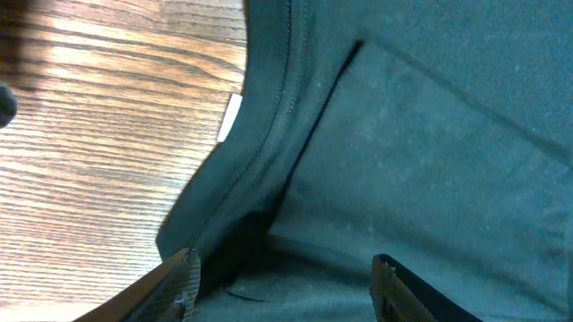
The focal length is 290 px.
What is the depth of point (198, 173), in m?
0.16
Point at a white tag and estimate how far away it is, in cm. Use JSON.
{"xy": [234, 105], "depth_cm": 15.0}
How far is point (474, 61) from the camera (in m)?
0.15
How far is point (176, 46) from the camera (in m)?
0.14
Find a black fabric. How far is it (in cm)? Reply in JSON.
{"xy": [392, 155], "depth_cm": 16.3}
